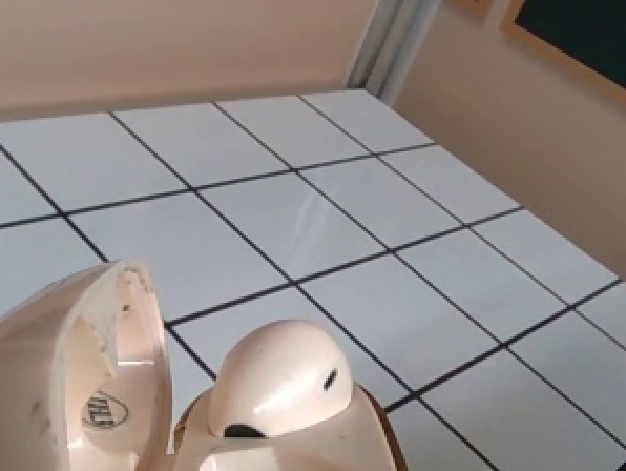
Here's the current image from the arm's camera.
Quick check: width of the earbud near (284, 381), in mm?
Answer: 16
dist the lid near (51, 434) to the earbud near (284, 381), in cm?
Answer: 3.1
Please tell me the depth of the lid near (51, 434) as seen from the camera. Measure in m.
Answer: 0.059
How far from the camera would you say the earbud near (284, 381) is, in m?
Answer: 0.085
